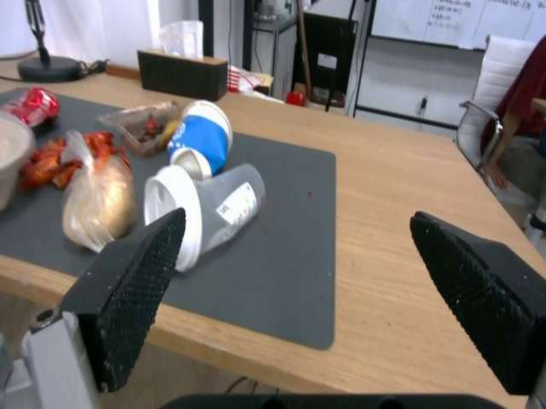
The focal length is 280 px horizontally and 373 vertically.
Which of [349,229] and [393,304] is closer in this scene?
[393,304]

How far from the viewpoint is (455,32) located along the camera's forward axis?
219.1 cm

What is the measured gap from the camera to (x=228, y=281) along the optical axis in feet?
1.002

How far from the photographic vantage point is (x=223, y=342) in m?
0.253

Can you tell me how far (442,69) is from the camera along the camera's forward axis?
253.5 centimetres

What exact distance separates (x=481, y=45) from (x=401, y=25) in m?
0.645

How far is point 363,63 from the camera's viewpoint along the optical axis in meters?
2.496

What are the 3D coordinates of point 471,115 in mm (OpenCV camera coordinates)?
(1233, -421, 1701)

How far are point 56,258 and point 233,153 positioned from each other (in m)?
0.312

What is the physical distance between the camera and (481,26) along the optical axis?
2145 mm

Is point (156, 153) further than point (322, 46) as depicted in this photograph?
No

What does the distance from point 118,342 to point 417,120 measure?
121.16 inches

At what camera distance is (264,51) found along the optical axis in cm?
180.9

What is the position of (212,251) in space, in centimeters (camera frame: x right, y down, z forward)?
(-7.4, 4.2, 33.5)

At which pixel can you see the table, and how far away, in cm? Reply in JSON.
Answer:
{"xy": [392, 226], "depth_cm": 40.8}

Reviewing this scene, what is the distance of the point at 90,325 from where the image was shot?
2.57 inches

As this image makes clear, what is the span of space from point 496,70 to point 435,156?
146.3 centimetres

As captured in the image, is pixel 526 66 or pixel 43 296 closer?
pixel 43 296
